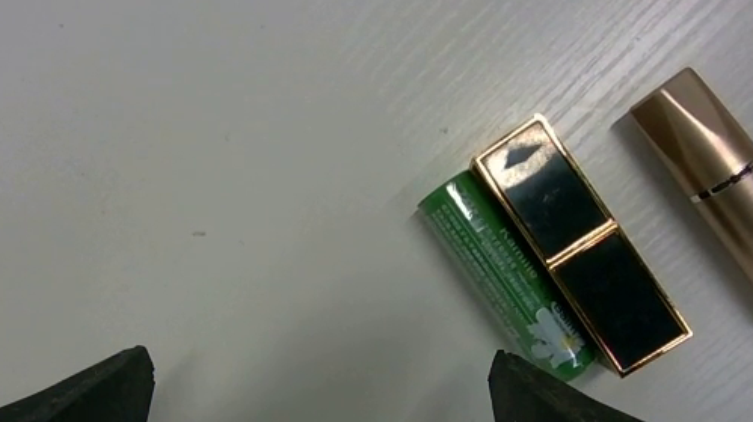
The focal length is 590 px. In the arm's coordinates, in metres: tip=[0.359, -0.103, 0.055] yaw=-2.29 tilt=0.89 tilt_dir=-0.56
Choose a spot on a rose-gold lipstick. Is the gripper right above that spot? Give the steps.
Rose-gold lipstick: at (741, 199)
Going straight down, the gripper lands at: (352, 347)
Gap right in the picture: about 0.111 m
Gap up in the picture: about 0.042 m
Picture right, in the arm's axes = (cos(yaw), sin(yaw)) = (cos(-2.29), sin(-2.29)) = (-0.659, -0.752)
Picture up, in the arm's axes = (-sin(yaw), cos(yaw)) = (0.752, -0.659)
Move = gap right * picture right + gap up * picture up = 0.111 * (-0.659, -0.752) + 0.042 * (0.752, -0.659) = (-0.042, -0.111) m
Goal = tip + move = (0.359, -0.103) + (-0.042, -0.111) = (0.317, -0.214) m
Length of the move = sqrt((-0.042)^2 + (-0.111)^2) = 0.119 m
Lined up (within 0.02 m)? 0.119 >= 0.02, so no
